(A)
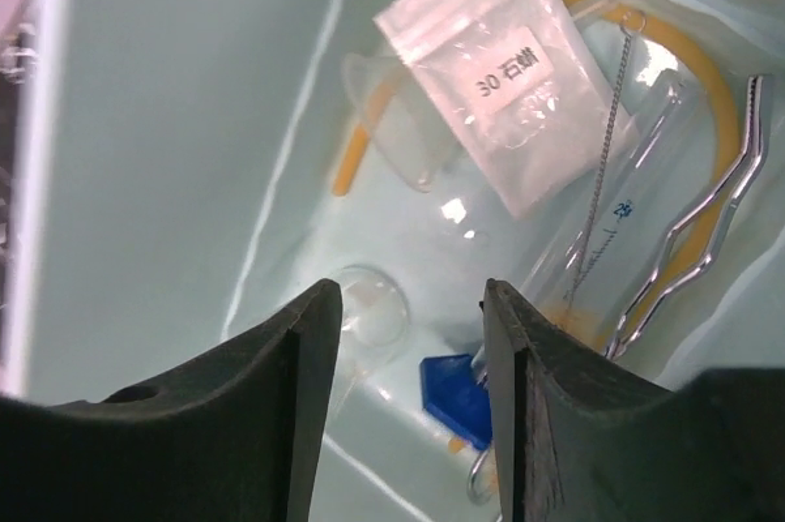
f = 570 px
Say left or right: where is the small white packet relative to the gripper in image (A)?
right

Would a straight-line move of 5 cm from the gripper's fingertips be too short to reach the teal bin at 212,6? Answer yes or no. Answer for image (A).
yes

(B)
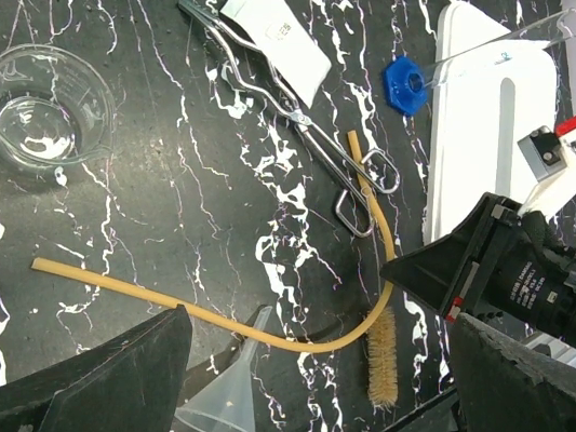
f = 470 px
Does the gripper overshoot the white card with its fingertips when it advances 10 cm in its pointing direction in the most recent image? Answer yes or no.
no

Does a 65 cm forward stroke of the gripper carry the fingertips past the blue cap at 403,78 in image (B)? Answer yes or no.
yes

